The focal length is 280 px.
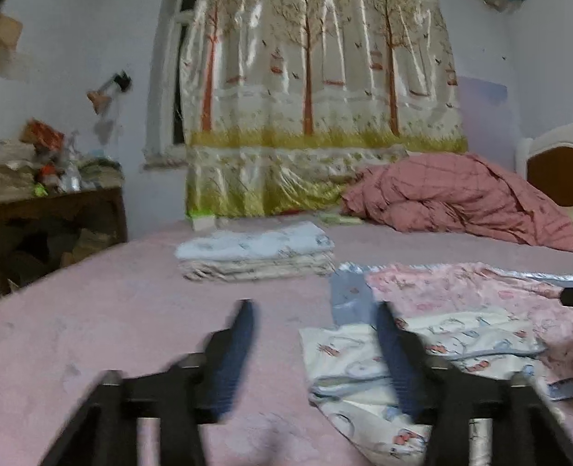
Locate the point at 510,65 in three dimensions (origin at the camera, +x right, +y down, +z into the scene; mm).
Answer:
(1384, -1077, 1129)

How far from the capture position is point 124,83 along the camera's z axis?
130.9 cm

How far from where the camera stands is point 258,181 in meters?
1.275

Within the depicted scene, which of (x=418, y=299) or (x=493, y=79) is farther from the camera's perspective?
(x=493, y=79)

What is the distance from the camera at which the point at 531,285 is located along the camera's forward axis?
374mm

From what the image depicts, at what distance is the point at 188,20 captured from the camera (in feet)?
4.520

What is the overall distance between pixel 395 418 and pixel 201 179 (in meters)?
1.245

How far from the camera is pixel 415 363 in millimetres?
73

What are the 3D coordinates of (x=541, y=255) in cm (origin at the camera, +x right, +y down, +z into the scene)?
(70.7, 6.5, 54.7)

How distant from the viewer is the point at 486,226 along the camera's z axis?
32.59 inches

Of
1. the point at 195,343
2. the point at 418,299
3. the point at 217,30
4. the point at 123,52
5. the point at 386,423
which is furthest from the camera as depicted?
the point at 123,52

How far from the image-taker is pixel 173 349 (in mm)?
317

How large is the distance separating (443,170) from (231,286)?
37.00 inches

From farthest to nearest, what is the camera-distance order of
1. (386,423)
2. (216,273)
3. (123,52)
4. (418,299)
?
(123,52) → (216,273) → (418,299) → (386,423)

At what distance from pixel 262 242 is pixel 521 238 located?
0.810m

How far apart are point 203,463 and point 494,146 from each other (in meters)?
1.797

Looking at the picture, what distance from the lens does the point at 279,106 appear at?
1286 mm

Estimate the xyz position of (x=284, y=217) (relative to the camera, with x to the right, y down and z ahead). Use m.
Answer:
(-0.009, -0.073, 1.302)

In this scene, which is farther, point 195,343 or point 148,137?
point 148,137

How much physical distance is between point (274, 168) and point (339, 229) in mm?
488

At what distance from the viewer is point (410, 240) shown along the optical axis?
83.1 cm

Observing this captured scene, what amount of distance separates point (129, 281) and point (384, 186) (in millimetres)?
905

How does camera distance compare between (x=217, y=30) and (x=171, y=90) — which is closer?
(x=217, y=30)
